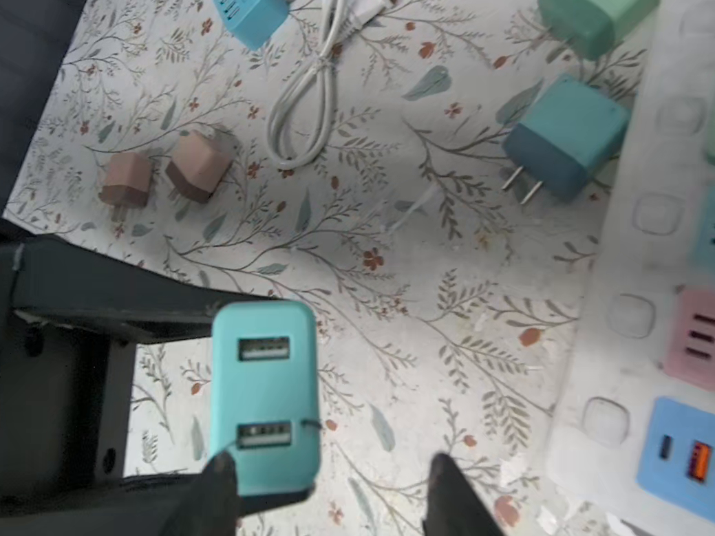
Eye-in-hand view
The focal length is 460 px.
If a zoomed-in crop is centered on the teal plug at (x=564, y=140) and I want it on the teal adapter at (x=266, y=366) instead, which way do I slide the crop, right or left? left
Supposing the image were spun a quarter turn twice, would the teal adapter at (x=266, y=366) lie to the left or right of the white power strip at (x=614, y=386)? right
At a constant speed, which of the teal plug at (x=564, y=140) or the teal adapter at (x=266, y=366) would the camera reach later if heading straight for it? the teal plug
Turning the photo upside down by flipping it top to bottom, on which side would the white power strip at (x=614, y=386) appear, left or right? right
